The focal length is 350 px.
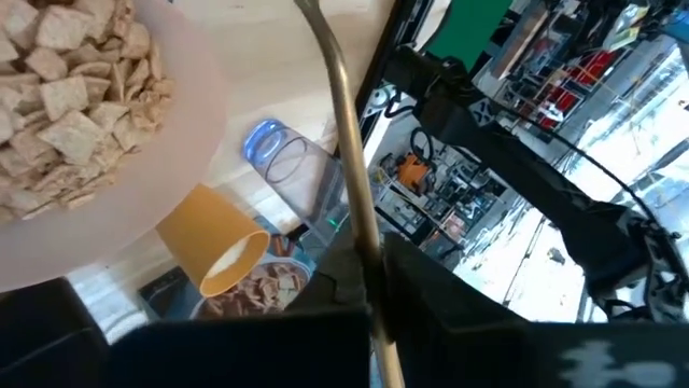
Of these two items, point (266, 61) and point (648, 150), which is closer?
point (266, 61)

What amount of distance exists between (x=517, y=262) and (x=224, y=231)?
4306 millimetres

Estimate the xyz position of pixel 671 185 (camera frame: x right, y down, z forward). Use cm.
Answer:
(345.2, -8.8, 365.0)

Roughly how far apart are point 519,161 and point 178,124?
1.207ft

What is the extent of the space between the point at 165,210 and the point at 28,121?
0.107 metres

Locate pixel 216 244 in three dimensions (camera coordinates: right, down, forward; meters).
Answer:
(-0.105, 0.041, 0.290)

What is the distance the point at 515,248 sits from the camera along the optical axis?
13.013ft

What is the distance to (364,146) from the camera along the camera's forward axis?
0.641 meters

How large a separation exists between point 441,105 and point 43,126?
40.5 centimetres

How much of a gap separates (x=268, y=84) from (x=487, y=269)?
4.199 m

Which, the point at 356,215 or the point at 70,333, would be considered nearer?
the point at 356,215

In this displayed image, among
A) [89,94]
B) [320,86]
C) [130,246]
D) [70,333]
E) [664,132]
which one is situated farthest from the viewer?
[664,132]

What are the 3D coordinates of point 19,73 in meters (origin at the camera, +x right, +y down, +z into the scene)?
(-0.128, -0.048, 0.138)

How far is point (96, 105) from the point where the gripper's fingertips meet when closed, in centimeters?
15.0

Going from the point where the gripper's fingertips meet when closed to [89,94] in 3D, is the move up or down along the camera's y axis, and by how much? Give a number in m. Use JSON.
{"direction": "up", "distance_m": 0.066}

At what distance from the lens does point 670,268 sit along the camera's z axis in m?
0.332

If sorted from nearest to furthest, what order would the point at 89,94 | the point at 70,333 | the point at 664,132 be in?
1. the point at 89,94
2. the point at 70,333
3. the point at 664,132

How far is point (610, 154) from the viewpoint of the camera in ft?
12.686

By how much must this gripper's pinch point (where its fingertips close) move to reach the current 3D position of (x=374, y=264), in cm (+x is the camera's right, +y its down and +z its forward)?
(-0.3, -0.2, -2.9)

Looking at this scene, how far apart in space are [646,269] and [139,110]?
45.5 cm

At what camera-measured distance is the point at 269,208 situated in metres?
0.534

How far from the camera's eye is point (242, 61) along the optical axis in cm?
30.3

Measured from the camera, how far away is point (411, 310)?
0.244ft

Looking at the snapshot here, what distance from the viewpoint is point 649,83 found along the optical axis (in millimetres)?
3544

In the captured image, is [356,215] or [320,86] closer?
[356,215]

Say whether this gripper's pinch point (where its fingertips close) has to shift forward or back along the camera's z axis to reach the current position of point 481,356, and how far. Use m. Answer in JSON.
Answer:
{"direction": "back", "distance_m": 0.059}

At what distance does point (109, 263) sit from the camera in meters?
0.332
